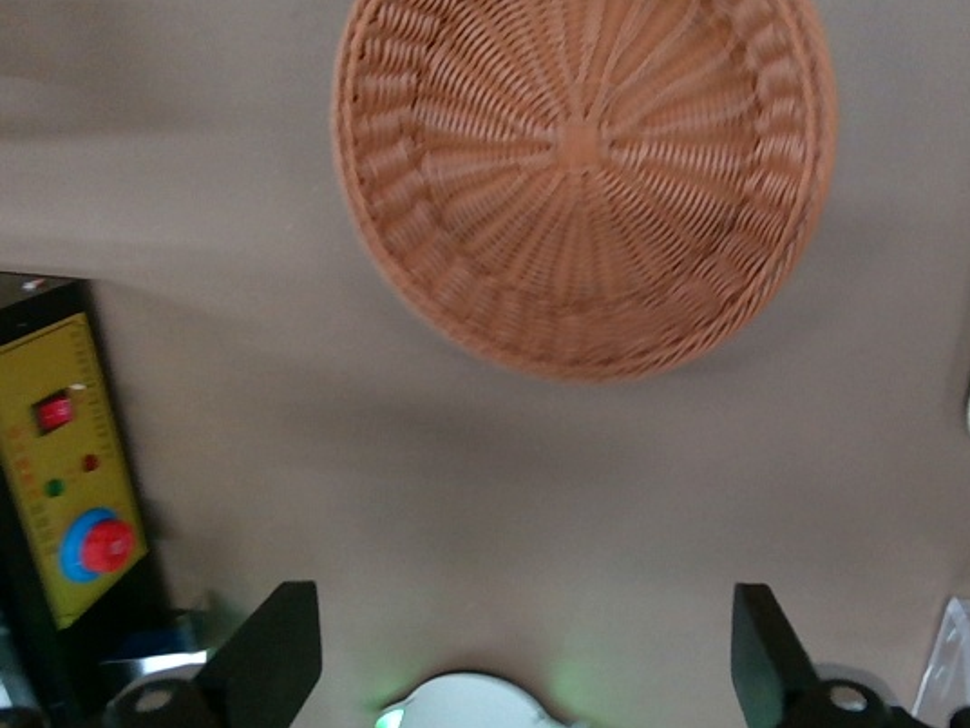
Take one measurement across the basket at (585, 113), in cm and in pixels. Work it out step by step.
True size ≈ 29.1 cm
Edges: (335, 152), (833, 152)
Apparent size = 833 − 335 = 498 px
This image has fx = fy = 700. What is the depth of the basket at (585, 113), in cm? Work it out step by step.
Depth = focal length × true size / apparent size = 700 × 29.1 / 498 = 40.9 cm
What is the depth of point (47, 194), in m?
0.513
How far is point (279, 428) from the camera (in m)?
0.574
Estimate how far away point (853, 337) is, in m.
0.489
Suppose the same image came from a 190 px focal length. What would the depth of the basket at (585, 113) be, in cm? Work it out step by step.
Depth = focal length × true size / apparent size = 190 × 29.1 / 498 = 11.1 cm
